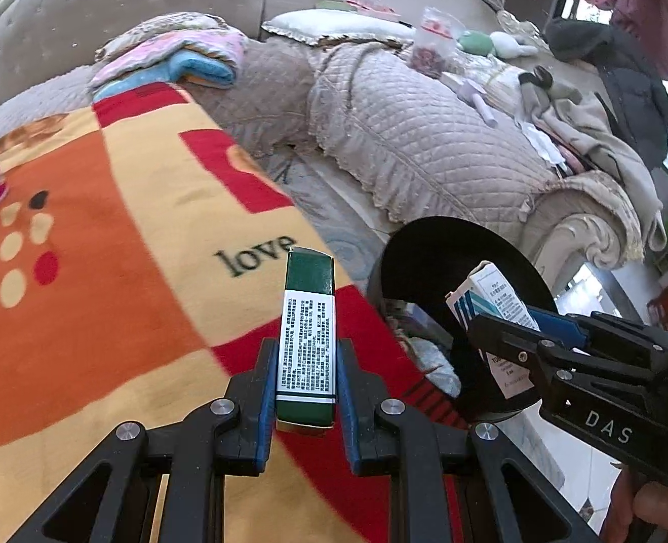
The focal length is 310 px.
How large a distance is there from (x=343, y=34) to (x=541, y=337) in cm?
132.0

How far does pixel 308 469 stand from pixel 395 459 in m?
0.08

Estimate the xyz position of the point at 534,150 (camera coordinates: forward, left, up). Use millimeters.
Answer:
(694, -567, 335)

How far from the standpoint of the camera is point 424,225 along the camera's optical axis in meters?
0.29

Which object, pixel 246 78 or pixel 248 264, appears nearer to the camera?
pixel 248 264

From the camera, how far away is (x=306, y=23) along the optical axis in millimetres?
1035

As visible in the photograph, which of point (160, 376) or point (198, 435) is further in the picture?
point (160, 376)

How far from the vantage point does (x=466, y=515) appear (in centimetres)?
5.5

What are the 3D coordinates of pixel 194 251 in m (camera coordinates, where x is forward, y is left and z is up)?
(0.195, 0.094, 0.013)

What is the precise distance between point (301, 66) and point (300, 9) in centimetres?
70.4

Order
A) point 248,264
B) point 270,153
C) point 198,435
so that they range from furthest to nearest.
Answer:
1. point 270,153
2. point 248,264
3. point 198,435

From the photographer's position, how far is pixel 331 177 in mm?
1081

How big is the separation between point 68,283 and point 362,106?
0.93 metres

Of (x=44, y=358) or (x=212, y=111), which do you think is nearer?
(x=44, y=358)

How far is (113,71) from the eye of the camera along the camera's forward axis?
0.59 metres

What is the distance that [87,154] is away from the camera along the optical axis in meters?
0.25

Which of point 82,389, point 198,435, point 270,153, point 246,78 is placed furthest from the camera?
point 270,153

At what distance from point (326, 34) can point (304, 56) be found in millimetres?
139

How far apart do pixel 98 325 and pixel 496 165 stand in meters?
0.75

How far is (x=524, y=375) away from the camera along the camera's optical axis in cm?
13.5

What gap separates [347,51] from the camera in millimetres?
928

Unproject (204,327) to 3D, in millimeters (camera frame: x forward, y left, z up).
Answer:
(165, 73, -32)

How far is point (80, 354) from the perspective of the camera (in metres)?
0.14
